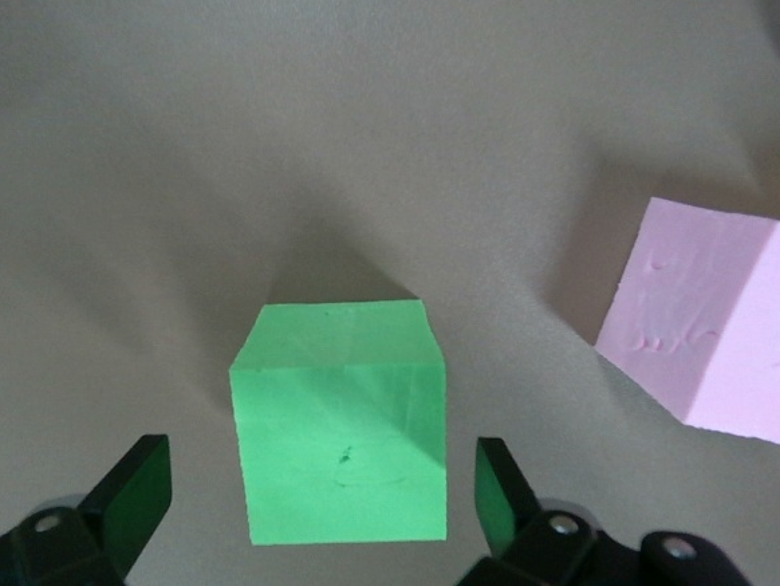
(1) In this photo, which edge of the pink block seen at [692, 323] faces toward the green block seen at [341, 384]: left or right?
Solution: left
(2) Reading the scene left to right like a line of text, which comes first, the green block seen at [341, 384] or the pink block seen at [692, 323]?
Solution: the green block
